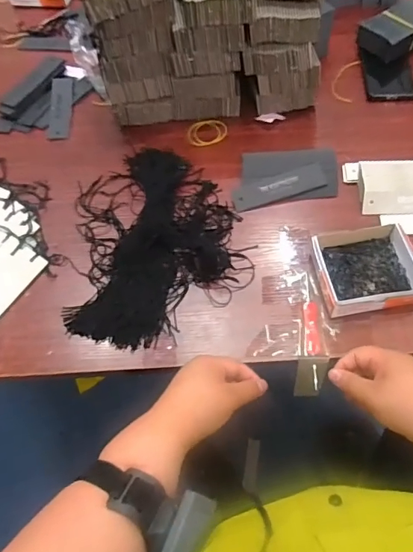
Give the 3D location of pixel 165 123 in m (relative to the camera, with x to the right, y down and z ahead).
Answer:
(-0.057, -0.229, 0.720)

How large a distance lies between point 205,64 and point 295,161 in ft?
0.584

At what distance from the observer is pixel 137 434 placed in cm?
38.6

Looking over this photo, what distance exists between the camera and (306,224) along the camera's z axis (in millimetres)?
583

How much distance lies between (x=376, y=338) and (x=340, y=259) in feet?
0.347

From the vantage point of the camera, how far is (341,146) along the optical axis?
2.185 ft

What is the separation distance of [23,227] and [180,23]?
0.327m

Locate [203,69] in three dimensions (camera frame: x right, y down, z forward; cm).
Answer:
(0.1, -28.2, 65.0)

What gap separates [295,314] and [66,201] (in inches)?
13.94

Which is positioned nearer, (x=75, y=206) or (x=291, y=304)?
(x=291, y=304)

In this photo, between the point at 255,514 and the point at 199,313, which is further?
the point at 199,313

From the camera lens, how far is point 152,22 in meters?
0.602

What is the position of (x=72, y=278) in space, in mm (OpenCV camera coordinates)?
(-160, 6, 570)

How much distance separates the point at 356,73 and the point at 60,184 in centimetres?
49.2

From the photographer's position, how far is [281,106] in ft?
2.269

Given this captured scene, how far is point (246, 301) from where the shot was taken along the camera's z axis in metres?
0.530

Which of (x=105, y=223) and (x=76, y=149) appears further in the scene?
(x=76, y=149)

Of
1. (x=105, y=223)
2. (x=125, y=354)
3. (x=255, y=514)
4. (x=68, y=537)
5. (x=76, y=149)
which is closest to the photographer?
(x=68, y=537)

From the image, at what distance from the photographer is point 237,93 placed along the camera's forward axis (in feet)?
2.250

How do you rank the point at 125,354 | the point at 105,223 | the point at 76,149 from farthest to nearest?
the point at 76,149 > the point at 105,223 > the point at 125,354

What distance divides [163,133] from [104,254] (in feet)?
0.757

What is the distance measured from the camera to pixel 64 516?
333mm

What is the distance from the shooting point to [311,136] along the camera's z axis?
0.680 m
